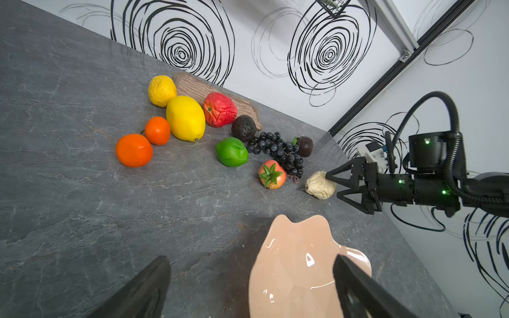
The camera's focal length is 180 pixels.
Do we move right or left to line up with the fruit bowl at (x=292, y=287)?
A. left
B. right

B.

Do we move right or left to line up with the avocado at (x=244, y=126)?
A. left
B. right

A.

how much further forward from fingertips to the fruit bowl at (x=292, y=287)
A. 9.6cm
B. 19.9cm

A.

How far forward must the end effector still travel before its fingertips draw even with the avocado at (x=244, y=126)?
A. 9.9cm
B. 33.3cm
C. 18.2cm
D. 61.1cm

B.

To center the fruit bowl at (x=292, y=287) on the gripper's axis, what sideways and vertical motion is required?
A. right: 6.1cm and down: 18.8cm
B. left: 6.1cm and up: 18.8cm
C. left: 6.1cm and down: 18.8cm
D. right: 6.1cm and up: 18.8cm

A.

